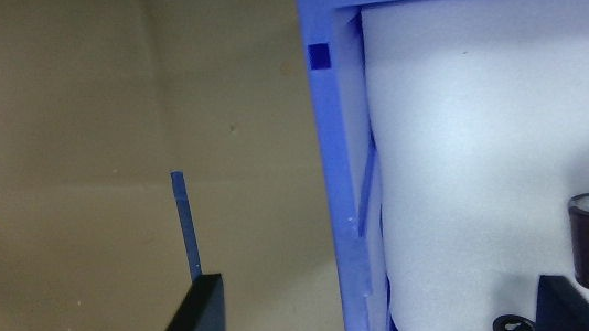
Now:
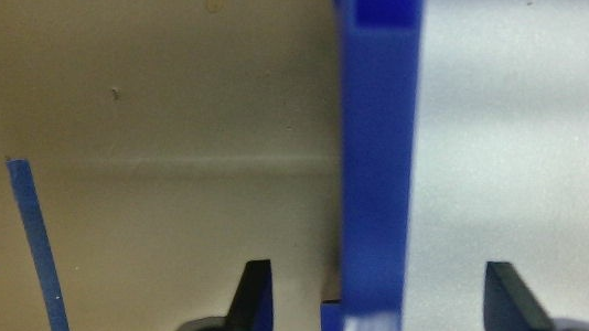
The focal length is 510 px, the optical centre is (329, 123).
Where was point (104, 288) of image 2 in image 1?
[225, 256]
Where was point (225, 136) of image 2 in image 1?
[294, 150]
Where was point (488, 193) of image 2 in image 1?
[459, 174]
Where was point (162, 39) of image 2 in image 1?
[256, 93]
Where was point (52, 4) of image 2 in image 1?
[197, 79]
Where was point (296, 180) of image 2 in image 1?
hidden
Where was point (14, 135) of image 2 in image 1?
[175, 156]
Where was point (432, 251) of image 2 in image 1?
[429, 217]
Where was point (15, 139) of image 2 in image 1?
[176, 159]
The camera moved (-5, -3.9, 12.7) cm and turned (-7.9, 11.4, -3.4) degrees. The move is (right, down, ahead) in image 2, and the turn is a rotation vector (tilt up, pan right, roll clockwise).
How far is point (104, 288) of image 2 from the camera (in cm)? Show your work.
In image 1: (225, 256)
Lens distortion: small
With the camera's turn undone = (225, 256) rotated by (7.9, -11.4, 3.4) degrees = (111, 179)
Parallax in y = 179 - 288 = -109 px
Pixels from centre = 179 - 123 = 56 px
Depth = (focal length * move down - pixels from centre * move ahead) / parallax = (510 * (-3.9) - 56 * 12.7) / (-109) = (-1989 - 711.2) / (-109) = -2700.2 / (-109) = 24.8 cm
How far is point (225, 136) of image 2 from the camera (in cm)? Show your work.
In image 1: (294, 150)
Lens distortion: small
With the camera's turn undone = (294, 150) rotated by (7.9, -11.4, 3.4) degrees = (189, 74)
Parallax in y = 74 - 136 = -62 px
Pixels from centre = 74 - 123 = -49 px
Depth = (focal length * move down - pixels from centre * move ahead) / parallax = (510 * (-3.9) - (-49) * 12.7) / (-62) = (-1989 - (-622.3)) / (-62) = -1366.7 / (-62) = 22.0 cm
